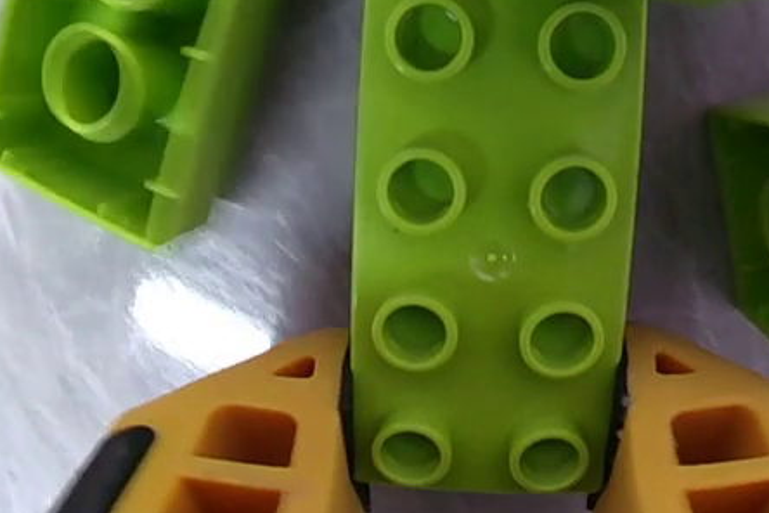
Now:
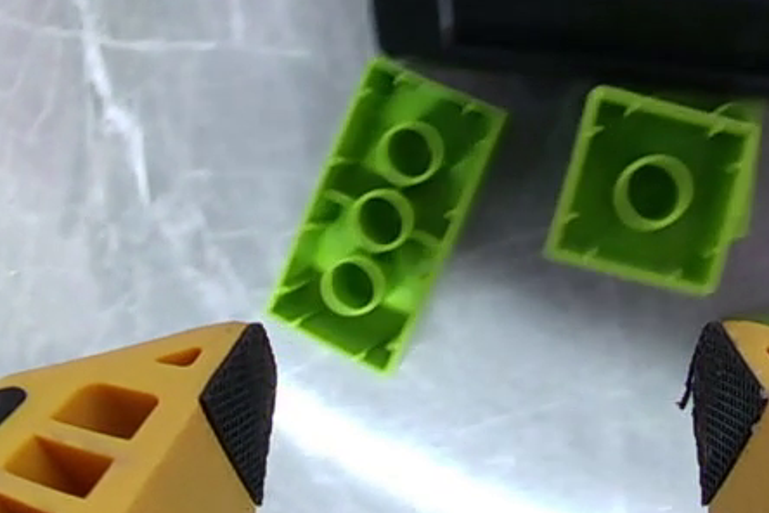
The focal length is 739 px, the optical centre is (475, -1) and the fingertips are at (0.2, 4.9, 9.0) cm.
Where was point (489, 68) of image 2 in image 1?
out of view
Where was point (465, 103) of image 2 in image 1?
out of view
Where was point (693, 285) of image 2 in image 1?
out of view
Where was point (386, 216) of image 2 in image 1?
out of view
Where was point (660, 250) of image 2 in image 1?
out of view
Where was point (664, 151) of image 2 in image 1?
out of view
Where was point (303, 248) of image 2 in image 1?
[17, 26]
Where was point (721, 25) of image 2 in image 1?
out of view
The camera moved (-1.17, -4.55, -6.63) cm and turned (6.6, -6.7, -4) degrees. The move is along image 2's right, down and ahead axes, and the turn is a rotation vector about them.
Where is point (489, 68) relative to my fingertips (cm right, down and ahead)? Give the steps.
In image 1: out of view, so can't triangulate
Depth by eye ≈ 14.8 cm
Right of the camera = (x - centre x) * depth / focal length = (489 - 475) * 14.8 / 739 = 0.3 cm
Down from the camera = (y - centre y) * depth / focal length = (68 - (-1)) * 14.8 / 739 = 1.4 cm
Offset = (right, down, depth) - fingertips = (0.3, 1.4, 14.8) - (0.2, 4.9, 9.0) = (0.1, -3.5, 5.8) cm
If I closed now, would that point be between the fingertips? no
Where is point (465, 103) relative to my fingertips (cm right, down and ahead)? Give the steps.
In image 1: out of view, so can't triangulate
Depth by eye ≈ 15.4 cm
Right of the camera = (x - centre x) * depth / focal length = (465 - 475) * 15.4 / 739 = -0.2 cm
Down from the camera = (y - centre y) * depth / focal length = (103 - (-1)) * 15.4 / 739 = 2.2 cm
Offset = (right, down, depth) - fingertips = (-0.2, 2.2, 15.4) - (0.2, 4.9, 9.0) = (-0.4, -2.7, 6.4) cm
If I closed now, would that point be between the fingertips? no
